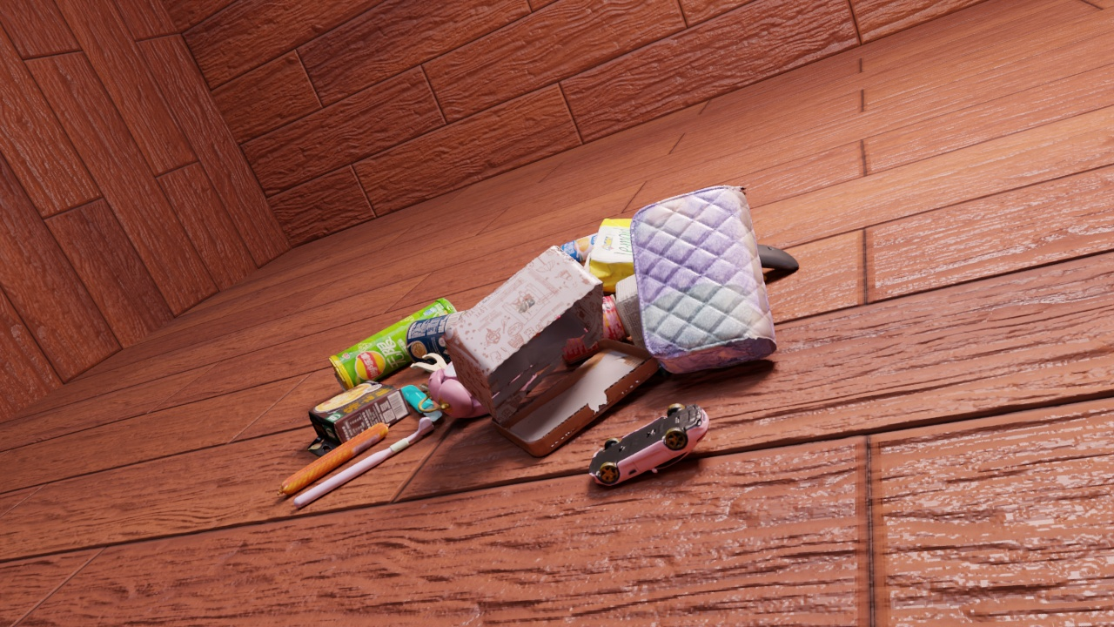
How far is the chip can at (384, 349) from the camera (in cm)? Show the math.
Edges: (335, 374), (455, 309)
Actual size across the view ≈ 22.6 cm
Size in the image = √((455 - 335)² + (374 - 309)²) = 136 px
Focal length ≈ 800 px
Depth = focal length × actual size / size in the image = 800 × 22.6 / 136 = 132.9 cm
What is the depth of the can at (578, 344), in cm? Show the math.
Edges: (562, 357), (624, 326)
Actual size across the view ≈ 9.0 cm
Size in the image = √((624 - 562)² + (357 - 326)²) = 69 px
Depth = focal length × actual size / size in the image = 800 × 9.0 / 69 = 104.3 cm
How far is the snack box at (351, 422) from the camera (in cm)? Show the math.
Edges: (308, 448), (407, 405)
Actual size across the view ≈ 15.0 cm
Size in the image = √((407 - 308)² + (448 - 405)²) = 108 px
Depth = focal length × actual size / size in the image = 800 × 15.0 / 108 = 111.1 cm
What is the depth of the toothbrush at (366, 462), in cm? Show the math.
Edges: (294, 506), (433, 420)
Actual size across the view ≈ 20.2 cm
Size in the image = √((433 - 294)² + (506 - 420)²) = 163 px
Depth = focal length × actual size / size in the image = 800 × 20.2 / 163 = 99.1 cm
